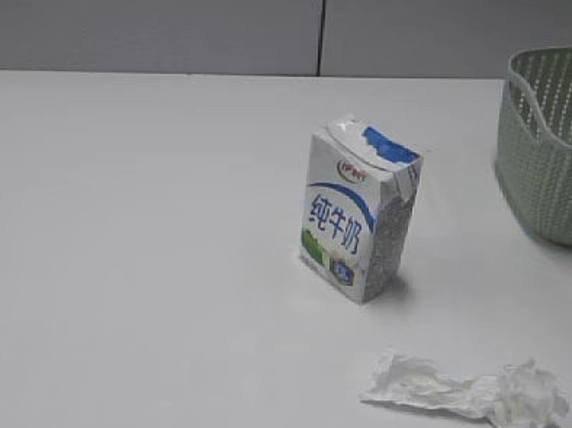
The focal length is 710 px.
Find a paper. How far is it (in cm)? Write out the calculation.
Location: (520, 399)
Opposite edges: (368, 388), (566, 403)
Apparent size = √((566 - 368)² + (403 - 388)²) = 199 px
True size ≈ 10.6 cm
Depth = focal length · true size / apparent size = 710 · 10.6 / 199 = 37.8 cm
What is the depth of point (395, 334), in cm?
44.1
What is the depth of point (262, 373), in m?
0.412
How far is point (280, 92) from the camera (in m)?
0.652
